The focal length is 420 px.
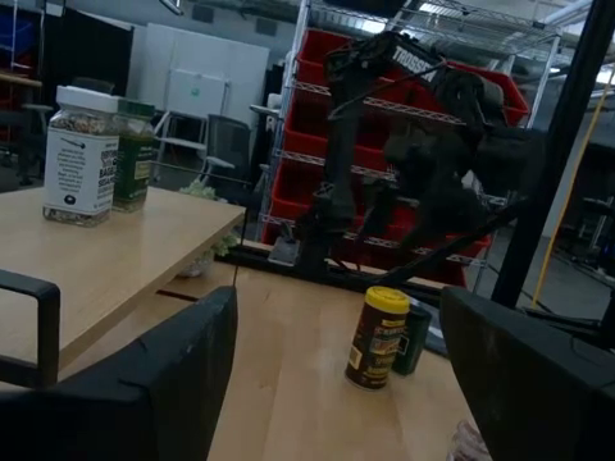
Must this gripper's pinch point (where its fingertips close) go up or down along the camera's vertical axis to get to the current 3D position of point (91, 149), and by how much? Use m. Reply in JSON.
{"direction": "up", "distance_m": 0.084}

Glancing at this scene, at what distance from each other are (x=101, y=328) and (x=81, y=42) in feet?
14.650

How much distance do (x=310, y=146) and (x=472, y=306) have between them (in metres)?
1.929

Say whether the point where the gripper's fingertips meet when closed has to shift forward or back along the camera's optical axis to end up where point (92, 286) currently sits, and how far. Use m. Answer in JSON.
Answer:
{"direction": "forward", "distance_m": 0.133}

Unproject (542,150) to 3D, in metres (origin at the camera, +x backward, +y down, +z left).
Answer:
(-0.499, -0.096, -0.283)

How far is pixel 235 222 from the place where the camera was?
19.12 inches

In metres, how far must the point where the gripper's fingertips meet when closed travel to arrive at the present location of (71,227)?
0.299

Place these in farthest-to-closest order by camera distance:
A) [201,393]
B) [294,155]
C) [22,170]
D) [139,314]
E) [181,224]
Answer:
[22,170], [294,155], [139,314], [181,224], [201,393]

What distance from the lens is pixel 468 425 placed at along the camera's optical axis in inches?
13.28

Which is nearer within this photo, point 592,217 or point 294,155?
point 294,155

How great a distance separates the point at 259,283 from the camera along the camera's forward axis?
0.697 meters

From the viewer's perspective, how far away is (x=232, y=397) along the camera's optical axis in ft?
1.289

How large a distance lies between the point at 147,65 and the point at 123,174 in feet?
15.233

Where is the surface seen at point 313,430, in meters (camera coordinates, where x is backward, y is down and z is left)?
(-0.374, 0.182, -0.005)

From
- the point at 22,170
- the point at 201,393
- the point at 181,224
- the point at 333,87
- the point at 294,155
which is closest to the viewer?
the point at 201,393

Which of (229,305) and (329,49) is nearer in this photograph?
(229,305)

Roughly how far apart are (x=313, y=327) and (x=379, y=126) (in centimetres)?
175.0

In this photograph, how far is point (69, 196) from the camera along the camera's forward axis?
0.328 m

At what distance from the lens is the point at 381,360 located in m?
0.458

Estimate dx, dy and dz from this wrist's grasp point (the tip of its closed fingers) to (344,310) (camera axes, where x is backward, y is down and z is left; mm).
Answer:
(-555, 108, -49)

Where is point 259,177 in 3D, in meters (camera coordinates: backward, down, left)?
(-3.546, -0.453, 0.410)

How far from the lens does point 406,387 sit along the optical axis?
48.1 centimetres

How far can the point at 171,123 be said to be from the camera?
4544 millimetres

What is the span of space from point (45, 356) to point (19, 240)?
0.163 meters

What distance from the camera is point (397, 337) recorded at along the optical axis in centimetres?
45.8

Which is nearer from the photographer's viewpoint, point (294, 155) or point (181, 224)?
point (181, 224)

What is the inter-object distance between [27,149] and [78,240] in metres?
3.888
